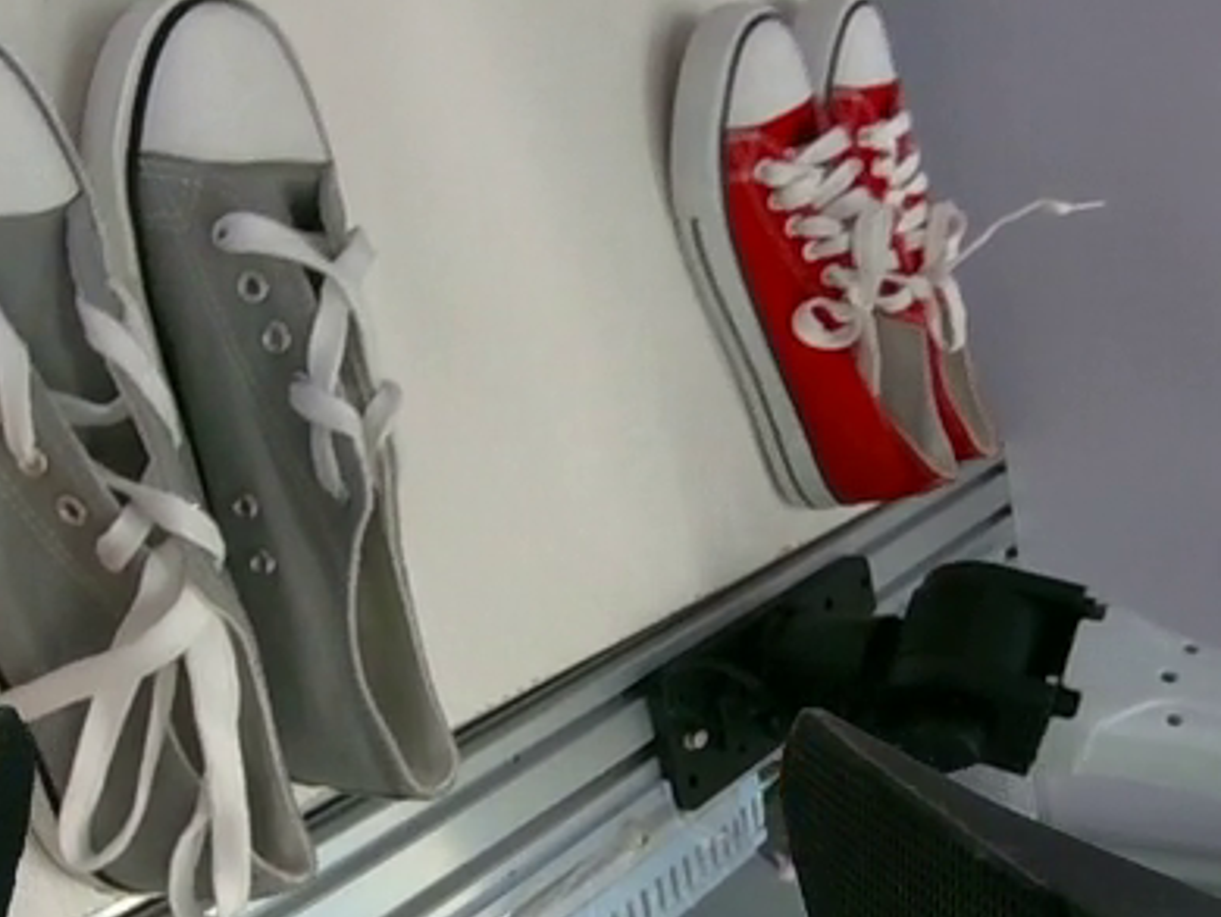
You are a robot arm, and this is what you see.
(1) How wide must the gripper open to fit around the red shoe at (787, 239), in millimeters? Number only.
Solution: 90
